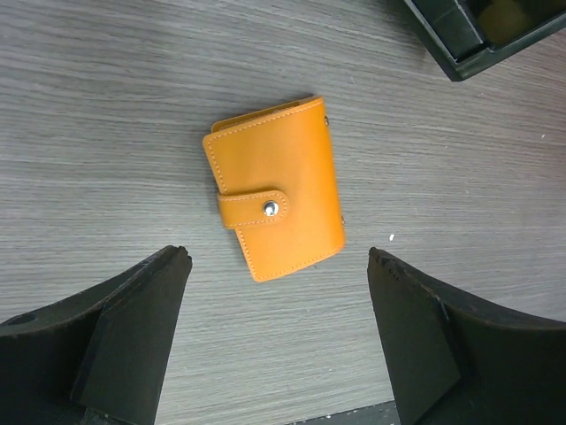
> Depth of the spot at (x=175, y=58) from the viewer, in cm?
About 18.8 cm.
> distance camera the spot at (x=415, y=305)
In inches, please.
It's roughly 3.8 in from the lens.
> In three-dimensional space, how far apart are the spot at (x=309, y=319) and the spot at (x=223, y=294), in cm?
The distance is about 8.0 cm.
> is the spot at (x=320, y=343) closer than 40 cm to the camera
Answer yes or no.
Yes.
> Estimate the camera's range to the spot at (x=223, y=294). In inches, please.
Around 9.8 in.
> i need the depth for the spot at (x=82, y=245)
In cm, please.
It's about 20.3 cm away.
